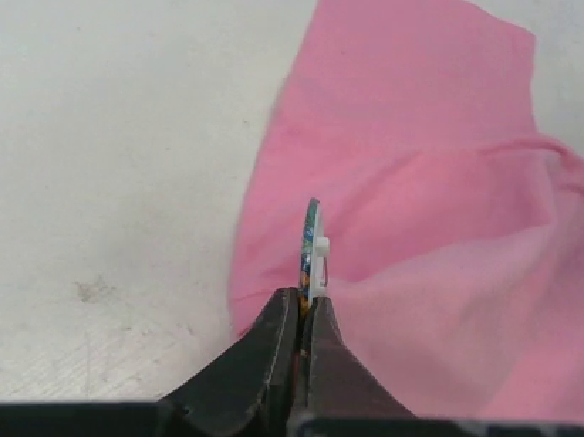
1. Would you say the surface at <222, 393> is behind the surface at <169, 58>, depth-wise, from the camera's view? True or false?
false
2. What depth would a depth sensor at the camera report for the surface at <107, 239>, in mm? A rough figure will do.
317 millimetres
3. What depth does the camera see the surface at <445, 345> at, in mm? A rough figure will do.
352 millimetres
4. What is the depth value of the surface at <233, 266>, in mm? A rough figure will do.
332 millimetres
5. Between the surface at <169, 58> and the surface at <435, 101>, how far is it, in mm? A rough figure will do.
193 millimetres
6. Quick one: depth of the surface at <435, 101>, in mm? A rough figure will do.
417 millimetres
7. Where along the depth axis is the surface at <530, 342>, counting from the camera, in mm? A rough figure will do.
370 millimetres
